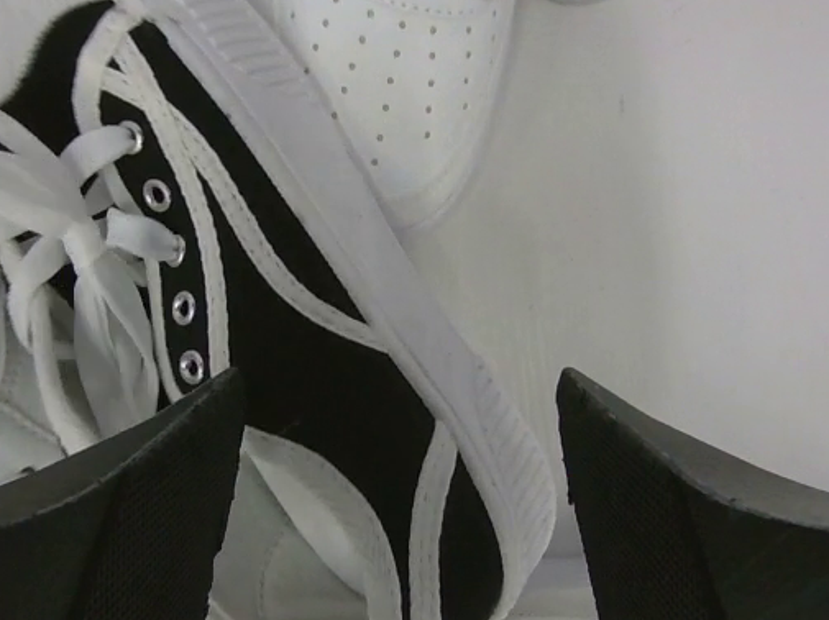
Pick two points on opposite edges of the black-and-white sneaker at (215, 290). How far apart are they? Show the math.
Actual size ≈ 8.9 cm
Edges: (80, 375), (370, 194)
Size in the image = √((370 − 80)² + (375 − 194)²) = 342 px
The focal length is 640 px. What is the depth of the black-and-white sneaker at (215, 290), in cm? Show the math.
Distance = focal length × actual size ÷ size in the image = 640 × 8.9 ÷ 342 = 16.7 cm
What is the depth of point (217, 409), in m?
0.124
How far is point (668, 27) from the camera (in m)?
0.269
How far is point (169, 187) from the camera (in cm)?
15.4
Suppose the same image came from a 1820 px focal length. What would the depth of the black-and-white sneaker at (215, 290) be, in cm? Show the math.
Distance = focal length × actual size ÷ size in the image = 1820 × 8.9 ÷ 342 = 47.4 cm
